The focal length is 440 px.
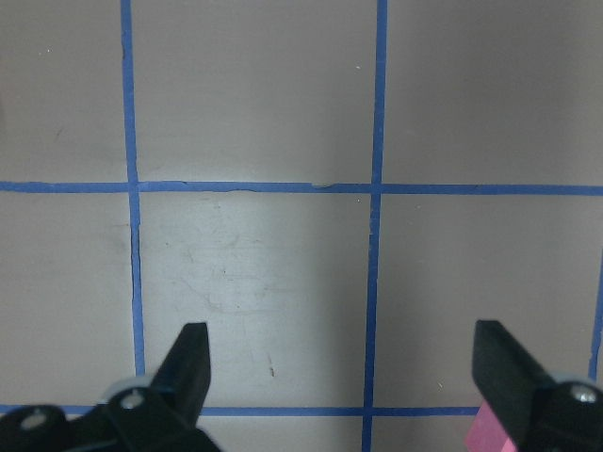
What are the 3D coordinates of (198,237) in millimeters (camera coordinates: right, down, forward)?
(-110, 13, 437)

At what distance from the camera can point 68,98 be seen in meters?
0.415

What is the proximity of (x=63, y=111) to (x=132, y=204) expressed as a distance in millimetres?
107

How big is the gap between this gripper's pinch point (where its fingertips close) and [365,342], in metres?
0.312

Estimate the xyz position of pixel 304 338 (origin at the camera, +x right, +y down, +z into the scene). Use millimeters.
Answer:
(-4, 118, 455)

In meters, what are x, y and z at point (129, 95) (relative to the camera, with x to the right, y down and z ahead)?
(-0.170, -0.122, 0.416)

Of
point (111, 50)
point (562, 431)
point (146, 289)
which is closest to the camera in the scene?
point (562, 431)

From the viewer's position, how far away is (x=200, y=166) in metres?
0.427

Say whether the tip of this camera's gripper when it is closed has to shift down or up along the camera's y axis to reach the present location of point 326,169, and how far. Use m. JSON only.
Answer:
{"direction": "up", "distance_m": 0.093}

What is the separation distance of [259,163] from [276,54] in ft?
0.338

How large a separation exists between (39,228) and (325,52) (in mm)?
327

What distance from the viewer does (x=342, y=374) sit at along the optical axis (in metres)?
0.461

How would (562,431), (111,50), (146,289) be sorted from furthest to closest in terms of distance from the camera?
(146,289), (111,50), (562,431)

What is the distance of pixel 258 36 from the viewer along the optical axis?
410 millimetres

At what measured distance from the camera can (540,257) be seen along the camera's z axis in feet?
1.460

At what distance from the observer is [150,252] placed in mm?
439

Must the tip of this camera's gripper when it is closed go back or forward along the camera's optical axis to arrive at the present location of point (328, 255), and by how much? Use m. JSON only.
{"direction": "forward", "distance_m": 0.283}

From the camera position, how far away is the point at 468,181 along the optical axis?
433 mm

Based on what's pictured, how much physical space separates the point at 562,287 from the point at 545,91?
7.76 inches

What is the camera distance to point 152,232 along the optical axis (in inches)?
17.15

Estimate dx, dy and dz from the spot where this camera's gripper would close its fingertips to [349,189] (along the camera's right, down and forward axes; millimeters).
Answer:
(28, -73, 273)

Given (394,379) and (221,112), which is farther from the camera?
(394,379)

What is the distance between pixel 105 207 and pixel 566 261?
464 mm

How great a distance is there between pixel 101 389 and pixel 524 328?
0.445 m

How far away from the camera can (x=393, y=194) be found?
434 millimetres

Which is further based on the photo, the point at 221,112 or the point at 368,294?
the point at 368,294

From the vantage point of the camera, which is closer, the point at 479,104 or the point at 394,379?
the point at 479,104
